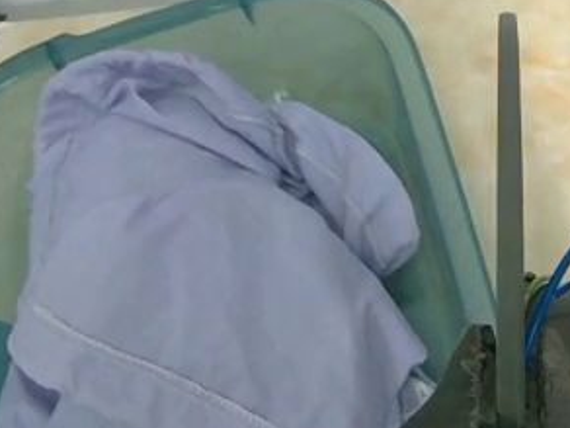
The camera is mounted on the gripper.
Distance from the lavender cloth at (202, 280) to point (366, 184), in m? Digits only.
0.096

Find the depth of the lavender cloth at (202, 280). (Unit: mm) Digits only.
366

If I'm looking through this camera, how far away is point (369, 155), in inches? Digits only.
16.5

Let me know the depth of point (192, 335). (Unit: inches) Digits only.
14.0

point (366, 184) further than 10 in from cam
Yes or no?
Yes

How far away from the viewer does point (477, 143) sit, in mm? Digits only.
451

